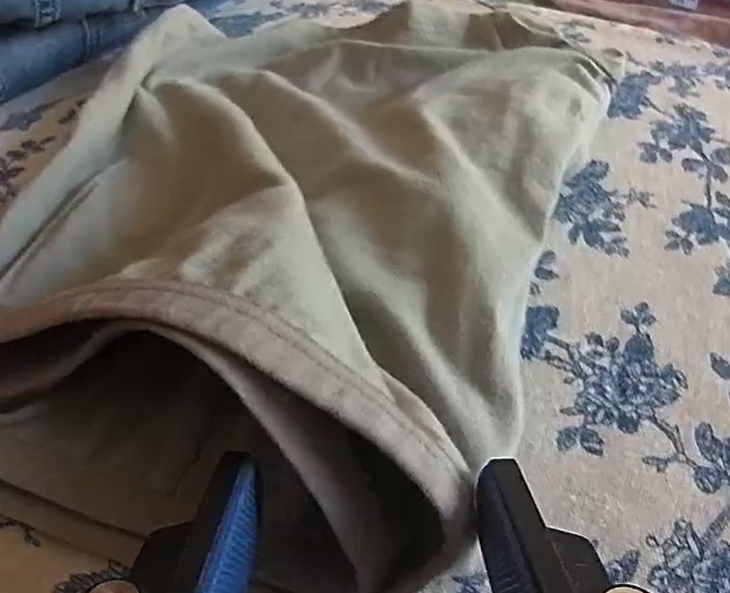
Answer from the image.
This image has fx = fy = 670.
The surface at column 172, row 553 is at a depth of 9 centimetres.
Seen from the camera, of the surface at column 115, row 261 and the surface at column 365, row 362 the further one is the surface at column 115, row 261.
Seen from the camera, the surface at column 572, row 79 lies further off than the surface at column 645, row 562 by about 13 centimetres.
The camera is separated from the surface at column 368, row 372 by 12 centimetres.
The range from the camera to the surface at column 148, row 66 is 29 centimetres.
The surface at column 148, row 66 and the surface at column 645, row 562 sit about 28 centimetres from each other.
